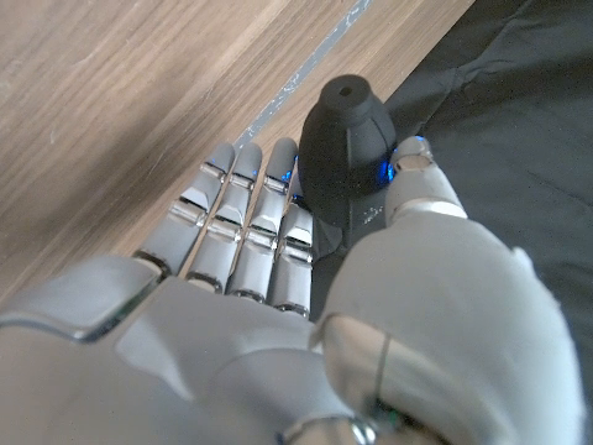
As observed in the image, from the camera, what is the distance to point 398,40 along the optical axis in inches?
16.29

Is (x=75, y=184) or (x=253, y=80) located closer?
(x=75, y=184)

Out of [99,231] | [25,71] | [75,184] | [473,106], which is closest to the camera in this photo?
[25,71]

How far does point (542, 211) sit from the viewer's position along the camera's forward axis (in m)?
0.495

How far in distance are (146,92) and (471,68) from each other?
0.599 metres

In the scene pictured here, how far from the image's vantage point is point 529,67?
538 mm

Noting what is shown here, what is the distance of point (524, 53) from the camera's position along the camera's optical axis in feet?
1.782

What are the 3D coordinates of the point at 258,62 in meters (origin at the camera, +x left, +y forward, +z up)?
(0.032, 0.225, 0.120)

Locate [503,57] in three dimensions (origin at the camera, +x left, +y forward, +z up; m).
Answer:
(-0.373, 0.547, 0.277)

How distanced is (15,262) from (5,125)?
9.2cm

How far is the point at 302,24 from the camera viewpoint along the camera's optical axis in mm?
237

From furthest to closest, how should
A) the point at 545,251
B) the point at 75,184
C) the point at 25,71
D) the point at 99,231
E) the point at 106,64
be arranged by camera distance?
the point at 545,251 → the point at 99,231 → the point at 75,184 → the point at 106,64 → the point at 25,71

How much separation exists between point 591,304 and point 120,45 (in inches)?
26.26

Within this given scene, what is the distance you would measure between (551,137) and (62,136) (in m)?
0.675

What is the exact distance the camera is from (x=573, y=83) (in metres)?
0.523

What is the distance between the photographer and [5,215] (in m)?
0.142

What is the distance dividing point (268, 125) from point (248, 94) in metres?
0.055

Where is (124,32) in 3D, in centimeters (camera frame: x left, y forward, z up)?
(9.0, 13.7, 9.1)

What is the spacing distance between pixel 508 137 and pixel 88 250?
25.09 inches

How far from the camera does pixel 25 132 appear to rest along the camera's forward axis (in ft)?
0.419

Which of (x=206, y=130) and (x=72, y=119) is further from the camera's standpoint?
(x=206, y=130)

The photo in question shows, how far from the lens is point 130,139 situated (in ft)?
0.576

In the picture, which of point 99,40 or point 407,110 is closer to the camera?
point 99,40
